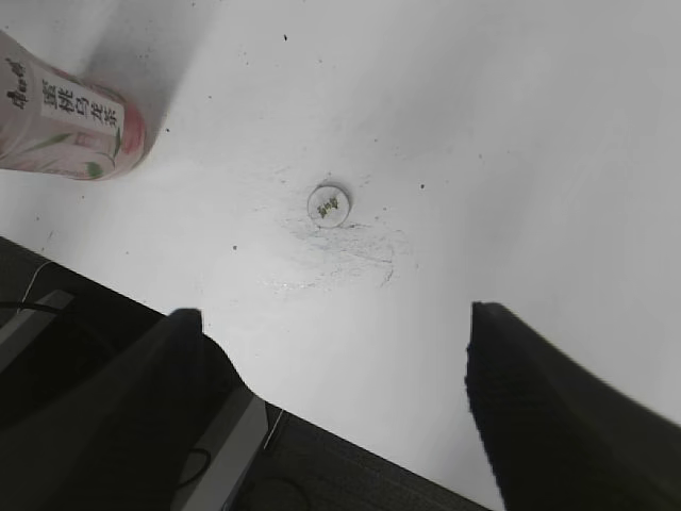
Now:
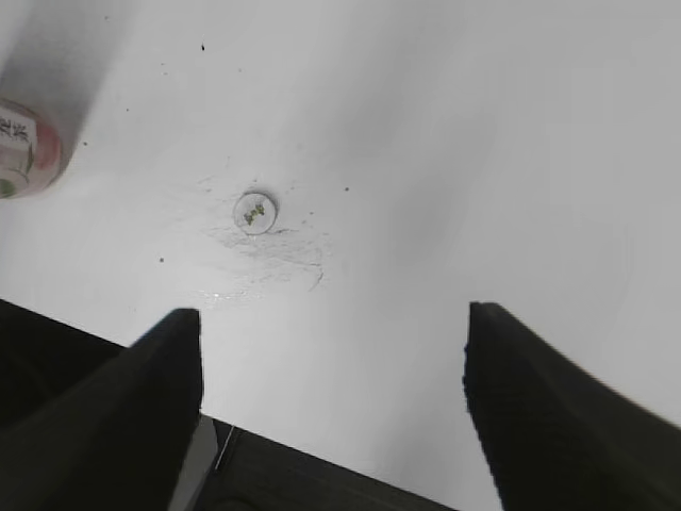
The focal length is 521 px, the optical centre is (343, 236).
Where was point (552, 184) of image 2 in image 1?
[645, 190]
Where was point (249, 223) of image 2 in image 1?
[322, 216]
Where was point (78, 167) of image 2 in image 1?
[160, 153]
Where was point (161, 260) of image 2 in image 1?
[233, 247]
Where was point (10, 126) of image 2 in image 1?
[101, 111]
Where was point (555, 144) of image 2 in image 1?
[651, 147]
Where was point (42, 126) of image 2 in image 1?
[129, 111]
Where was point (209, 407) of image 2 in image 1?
[273, 395]
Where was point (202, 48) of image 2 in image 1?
[284, 38]
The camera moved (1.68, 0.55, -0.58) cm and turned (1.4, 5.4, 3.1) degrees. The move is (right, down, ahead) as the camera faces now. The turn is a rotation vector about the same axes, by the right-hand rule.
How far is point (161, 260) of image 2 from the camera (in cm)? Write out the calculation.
In image 1: (233, 247)
Lens distortion: small
Corrected for the turn = (233, 247) rotated by (-1.4, -5.4, -3.1) degrees = (182, 268)
Disparity in x = 182 − 161 = 21 px
Pixels from centre = 182 − 343 = -161 px
Depth = (focal length × move right − pixels from centre × move ahead) / disparity = (521 × 1.68 − (-161) × (-0.58)) / 21 = (875.28 − 93.38) / 21 = 781.9 / 21 = 37.2 cm
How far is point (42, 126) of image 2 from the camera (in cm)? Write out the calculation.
In image 1: (129, 111)
Lens distortion: small
Corrected for the turn = (129, 111) rotated by (-1.4, -5.4, -3.1) degrees = (64, 133)
Disparity in x = 64 − 42 = 22 px
Pixels from centre = 64 − 343 = -279 px
Depth = (focal length × move right − pixels from centre × move ahead) / disparity = (521 × 1.68 − (-279) × (-0.58)) / 22 = (875.28 − 161.82) / 22 = 713.46 / 22 = 32.4 cm
